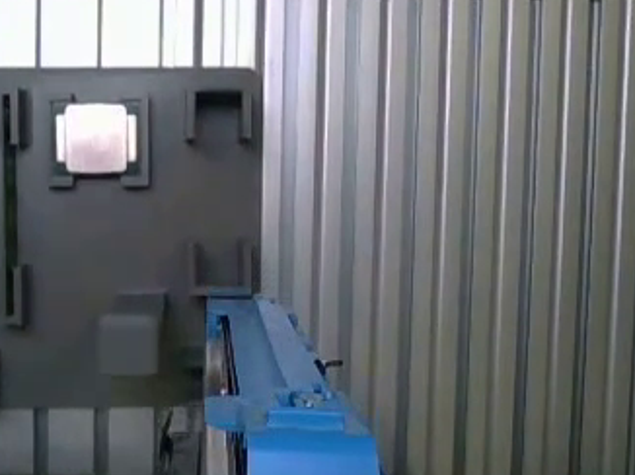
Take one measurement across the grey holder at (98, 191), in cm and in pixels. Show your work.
Actual size ≈ 21.2 cm
Edges: (97, 71), (97, 405)
Size in pixels = 405 - 71 = 334 px
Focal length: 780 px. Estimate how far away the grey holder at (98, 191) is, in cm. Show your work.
Depth = focal length * actual size / size in pixels = 780 * 21.2 / 334 = 49.5 cm
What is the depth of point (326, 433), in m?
0.12
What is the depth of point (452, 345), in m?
0.51
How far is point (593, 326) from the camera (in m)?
0.51
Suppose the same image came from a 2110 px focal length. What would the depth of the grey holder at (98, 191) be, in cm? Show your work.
Depth = focal length * actual size / size in pixels = 2110 * 21.2 / 334 = 133.9 cm
